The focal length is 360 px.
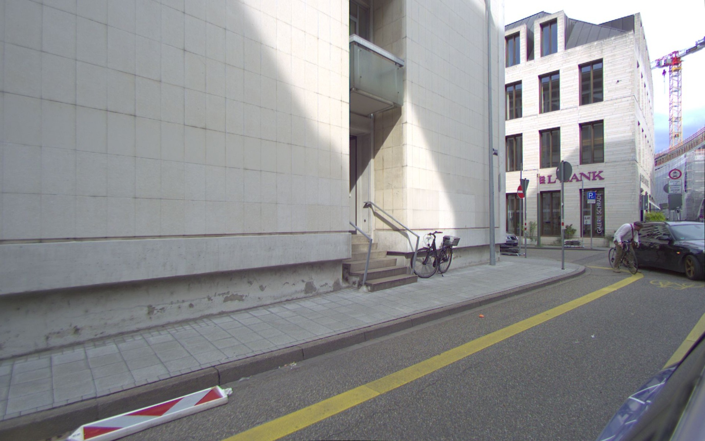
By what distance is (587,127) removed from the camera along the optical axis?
2441cm

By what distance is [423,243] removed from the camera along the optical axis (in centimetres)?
916

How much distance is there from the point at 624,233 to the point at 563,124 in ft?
51.5

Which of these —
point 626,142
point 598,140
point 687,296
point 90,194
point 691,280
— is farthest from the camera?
point 598,140

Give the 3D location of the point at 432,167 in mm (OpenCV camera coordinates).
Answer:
(2201, -1227, 9502)

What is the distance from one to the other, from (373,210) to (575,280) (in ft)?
17.7

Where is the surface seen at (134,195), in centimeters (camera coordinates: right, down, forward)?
(-271, -26, 465)

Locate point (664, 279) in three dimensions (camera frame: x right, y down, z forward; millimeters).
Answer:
(7779, 1498, 8968)

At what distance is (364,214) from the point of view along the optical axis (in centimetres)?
972

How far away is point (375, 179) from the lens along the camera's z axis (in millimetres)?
9520

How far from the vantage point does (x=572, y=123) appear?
2359cm

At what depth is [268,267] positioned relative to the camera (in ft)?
20.2

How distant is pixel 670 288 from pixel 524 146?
761 inches

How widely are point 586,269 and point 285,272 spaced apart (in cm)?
951

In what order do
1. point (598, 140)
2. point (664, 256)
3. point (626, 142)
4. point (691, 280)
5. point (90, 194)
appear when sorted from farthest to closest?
point (598, 140)
point (626, 142)
point (664, 256)
point (691, 280)
point (90, 194)

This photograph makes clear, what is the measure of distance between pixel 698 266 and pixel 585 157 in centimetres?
1643

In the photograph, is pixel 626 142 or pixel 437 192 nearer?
pixel 437 192

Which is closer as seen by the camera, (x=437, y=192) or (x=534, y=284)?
(x=534, y=284)

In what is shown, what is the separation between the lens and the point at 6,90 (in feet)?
12.4

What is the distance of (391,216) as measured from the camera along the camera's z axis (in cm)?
908

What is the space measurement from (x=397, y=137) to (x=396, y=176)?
914 mm

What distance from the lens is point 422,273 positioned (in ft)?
28.9
